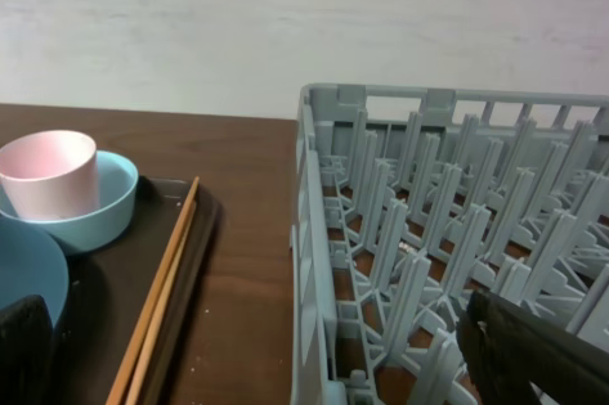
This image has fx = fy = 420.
Input: In a selfie-style mirrored version of this photo, is the pale pink cup on the left side?
Output: No.
Input: For the shortest reach from an image edge to the pale pink cup, should the arm enter from the right or left edge?
Output: Left.
